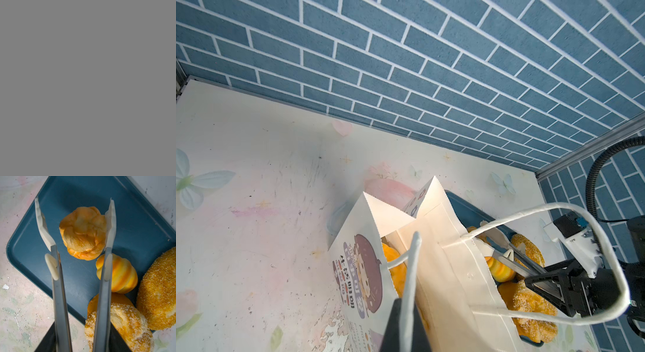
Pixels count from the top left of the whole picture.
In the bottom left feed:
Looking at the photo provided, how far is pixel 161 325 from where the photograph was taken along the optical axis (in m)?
0.21

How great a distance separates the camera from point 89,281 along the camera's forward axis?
22.7 cm

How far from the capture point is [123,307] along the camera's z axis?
0.532 ft

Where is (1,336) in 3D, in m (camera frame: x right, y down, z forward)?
(-0.244, 0.190, 0.250)

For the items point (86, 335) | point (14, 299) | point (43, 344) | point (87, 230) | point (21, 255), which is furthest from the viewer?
point (14, 299)

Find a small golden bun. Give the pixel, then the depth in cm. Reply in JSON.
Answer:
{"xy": [83, 232], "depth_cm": 13.2}

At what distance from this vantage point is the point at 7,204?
199mm

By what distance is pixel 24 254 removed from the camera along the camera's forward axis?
0.21m

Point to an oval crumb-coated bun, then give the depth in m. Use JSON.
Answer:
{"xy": [168, 287], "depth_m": 0.180}

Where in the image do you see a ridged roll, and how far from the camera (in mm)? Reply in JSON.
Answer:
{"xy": [120, 273], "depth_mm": 179}

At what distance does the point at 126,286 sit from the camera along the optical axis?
0.19m

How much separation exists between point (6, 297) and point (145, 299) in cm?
32.1

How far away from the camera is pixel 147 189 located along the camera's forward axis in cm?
20.8

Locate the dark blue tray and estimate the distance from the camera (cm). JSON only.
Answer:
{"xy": [74, 191], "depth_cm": 19.6}

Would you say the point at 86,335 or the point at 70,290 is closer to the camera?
the point at 86,335

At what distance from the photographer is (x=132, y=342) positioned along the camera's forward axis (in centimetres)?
16.6

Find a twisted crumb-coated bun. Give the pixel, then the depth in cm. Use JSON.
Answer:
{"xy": [124, 325], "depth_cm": 15.8}

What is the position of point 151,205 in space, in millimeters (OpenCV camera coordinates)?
(118, -102, 202)

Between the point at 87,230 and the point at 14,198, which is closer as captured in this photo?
the point at 87,230

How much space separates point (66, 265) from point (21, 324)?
201 mm

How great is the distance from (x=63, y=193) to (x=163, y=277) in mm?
237

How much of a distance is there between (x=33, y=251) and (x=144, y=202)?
0.24 m
